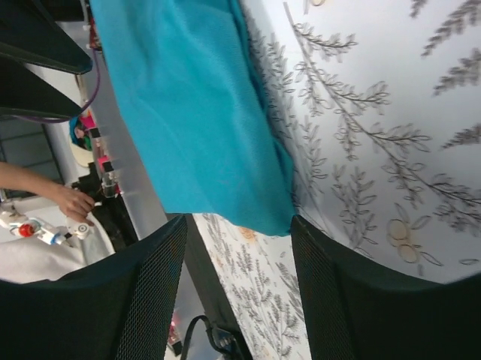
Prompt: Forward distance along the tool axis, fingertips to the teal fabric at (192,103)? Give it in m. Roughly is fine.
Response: 0.08

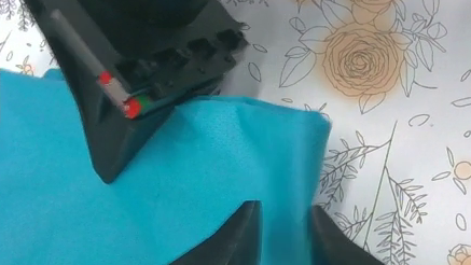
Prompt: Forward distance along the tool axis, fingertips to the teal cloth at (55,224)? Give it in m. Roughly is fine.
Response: 0.04

